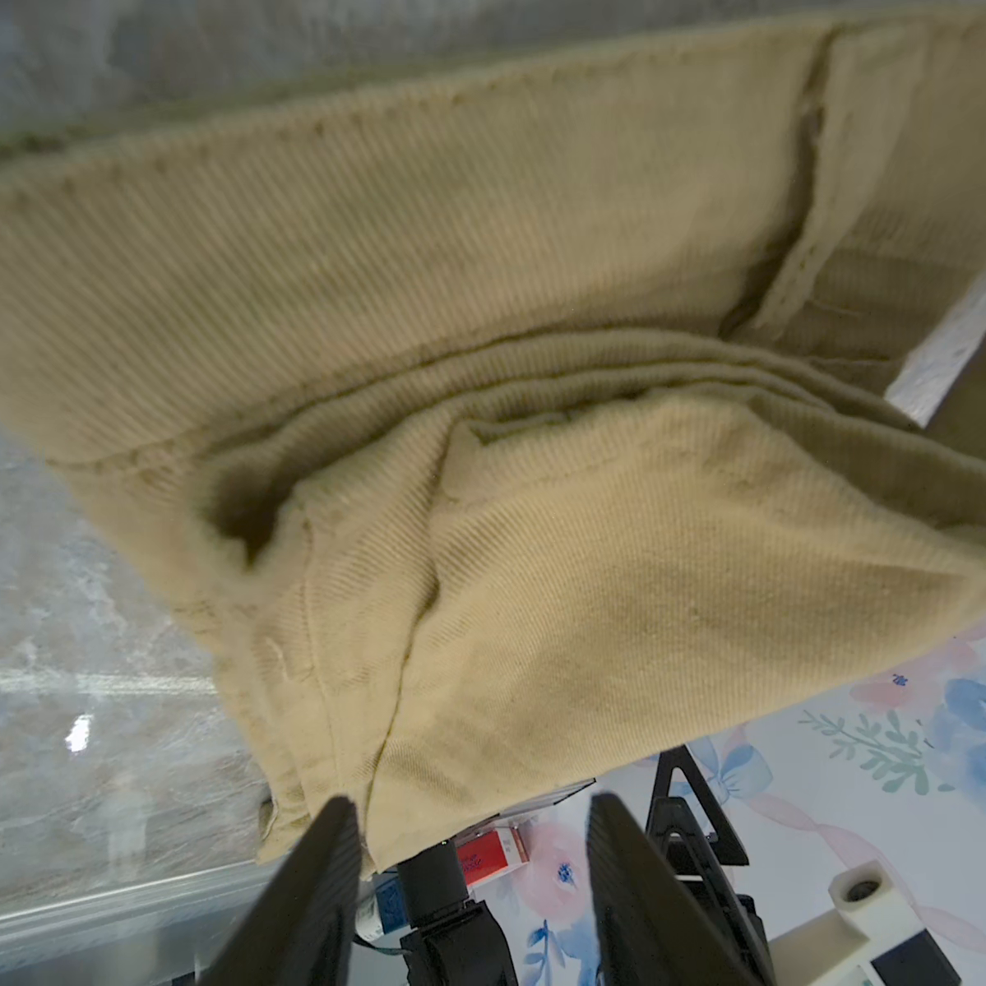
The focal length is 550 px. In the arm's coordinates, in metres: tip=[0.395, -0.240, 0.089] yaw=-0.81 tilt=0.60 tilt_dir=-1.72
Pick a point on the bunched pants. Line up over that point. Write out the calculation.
Bunched pants: at (465, 511)
Where the gripper would land: (360, 495)
Error right in the picture ≈ 0.016 m
Error up in the picture ≈ 0.020 m, after correcting for the viewing angle (in raw pixels, the point is below the landing spot)
Picture right, in the arm's axes = (cos(yaw), sin(yaw)) = (cos(-0.81), sin(-0.81)) = (0.689, -0.724)
Picture up, in the arm's axes = (-sin(yaw), cos(yaw)) = (0.724, 0.689)
Move = error right * picture right + error up * picture up = 0.016 * (0.689, -0.724) + 0.020 * (0.724, 0.689) = (0.026, 0.002) m
Goal = tip + move = (0.395, -0.240) + (0.026, 0.002) = (0.421, -0.238) m
Length of the move = sqrt(0.026^2 + 0.002^2) = 0.026 m
Lined up before moving (within 0.02 m)? 0.026 >= 0.02, so no
